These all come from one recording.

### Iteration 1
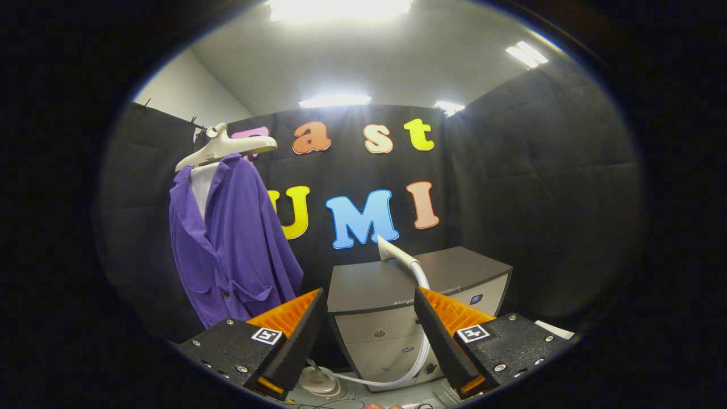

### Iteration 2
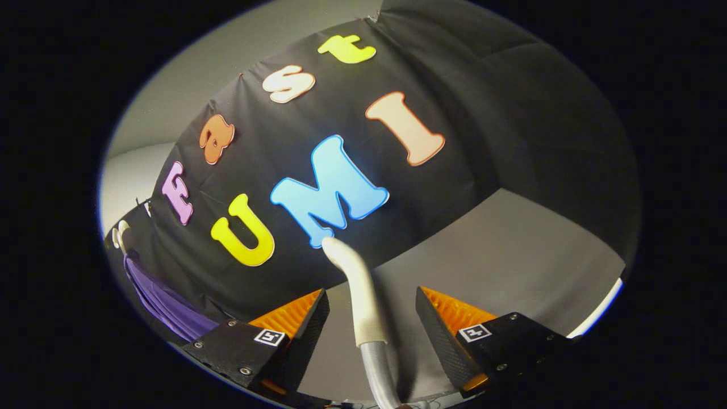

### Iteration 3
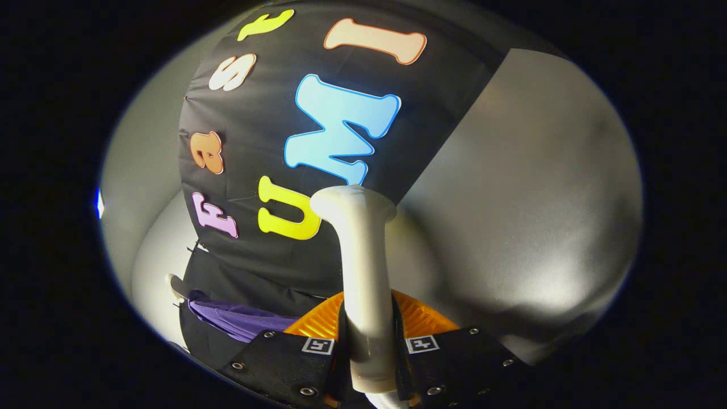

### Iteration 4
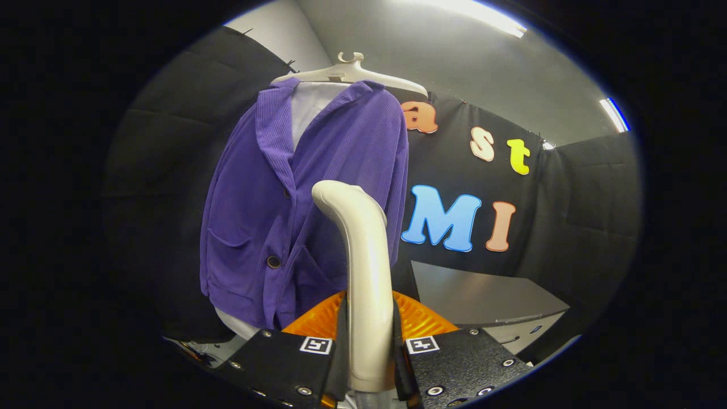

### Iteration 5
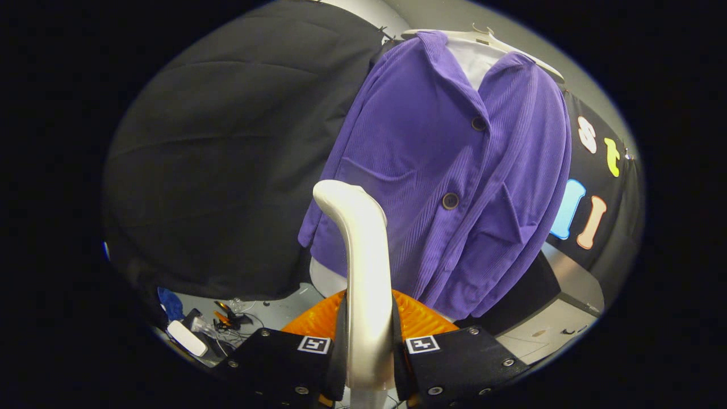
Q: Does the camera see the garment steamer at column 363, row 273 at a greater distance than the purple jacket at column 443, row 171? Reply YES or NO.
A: NO.
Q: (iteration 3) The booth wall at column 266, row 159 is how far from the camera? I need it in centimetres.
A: The booth wall at column 266, row 159 is at a depth of 56.4 centimetres.
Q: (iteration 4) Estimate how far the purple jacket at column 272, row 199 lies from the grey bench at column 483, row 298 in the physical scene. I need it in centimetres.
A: The estimated distance from the purple jacket at column 272, row 199 to the grey bench at column 483, row 298 is 49.1 centimetres.
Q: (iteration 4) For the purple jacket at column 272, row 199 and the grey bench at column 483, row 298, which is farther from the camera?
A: Of the purple jacket at column 272, row 199 and the grey bench at column 483, row 298, the more remote from the camera is the grey bench.
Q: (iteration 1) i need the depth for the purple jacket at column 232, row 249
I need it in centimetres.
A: Along the camera's viewing axis, the purple jacket at column 232, row 249 is 32.9 centimetres out.
